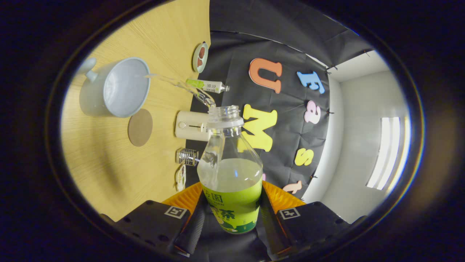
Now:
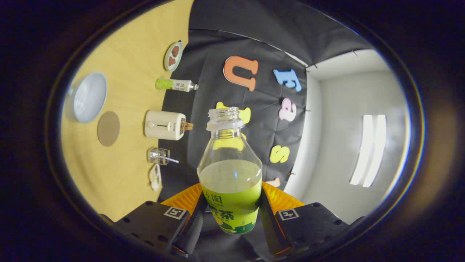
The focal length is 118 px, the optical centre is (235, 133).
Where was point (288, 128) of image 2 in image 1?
[313, 130]
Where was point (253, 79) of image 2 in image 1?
[278, 81]
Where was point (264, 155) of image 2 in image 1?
[289, 158]
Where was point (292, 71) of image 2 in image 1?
[314, 73]
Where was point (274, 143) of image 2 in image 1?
[299, 145]
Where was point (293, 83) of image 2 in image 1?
[316, 86]
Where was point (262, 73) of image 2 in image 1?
[286, 75]
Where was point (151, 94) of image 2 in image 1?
[182, 94]
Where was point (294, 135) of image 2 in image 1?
[319, 137]
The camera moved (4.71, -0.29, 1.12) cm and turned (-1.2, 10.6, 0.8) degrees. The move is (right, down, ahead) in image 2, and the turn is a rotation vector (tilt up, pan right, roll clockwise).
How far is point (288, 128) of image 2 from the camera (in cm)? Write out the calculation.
In image 1: (313, 130)
Lens distortion: too large to triangulate
Depth ≈ 111.8 cm
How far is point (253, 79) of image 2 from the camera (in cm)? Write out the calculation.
In image 1: (278, 81)
Lens distortion: too large to triangulate
Depth ≈ 83.7 cm
